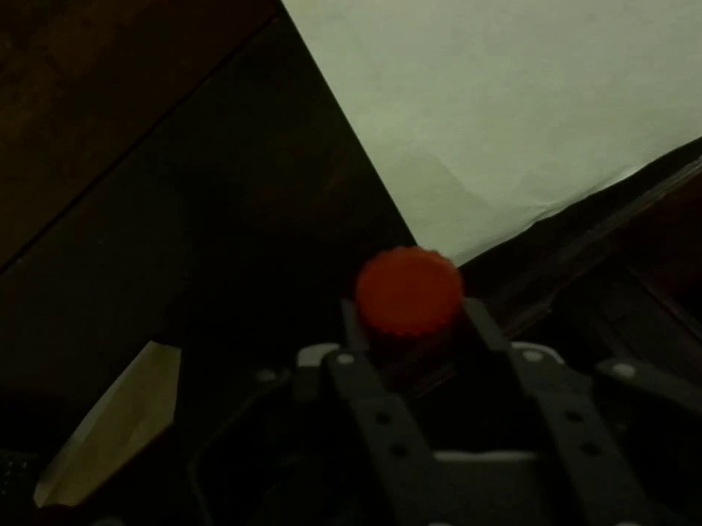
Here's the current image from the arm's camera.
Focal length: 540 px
How far from the surface at 64,304 is the white sheet seen at 548,93, in centimetres? Tell me briefly.

That's roughly 29.3cm.

i need the depth for the white sheet seen at 548,93
Give it in centimetres. Tell me briefly.

Maybe 29.0cm.

Tell me if the surface at 530,33 is farther away than the surface at 609,225.

No

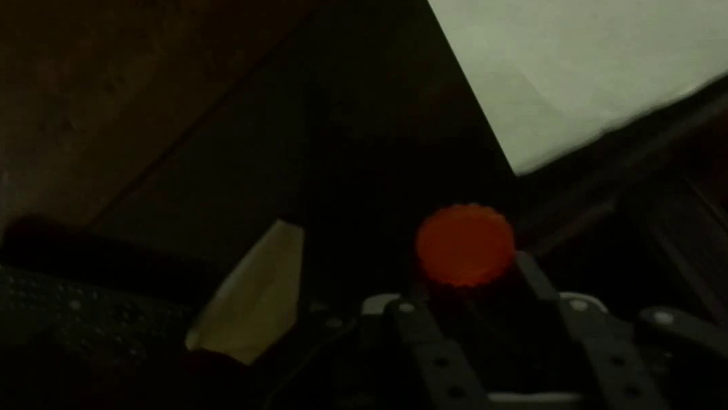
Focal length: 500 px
How far from the surface at 434,26 is the orange scalloped disc seen at 465,246, in centimetres? Tell me briefly.

That's roughly 19.0cm.

i need the depth for the surface at 10,195
Give it in centimetres. Tell me briefly.

Maybe 37.1cm.

Tell me if the surface at 477,1 is farther away than the orange scalloped disc seen at 465,246.

Yes

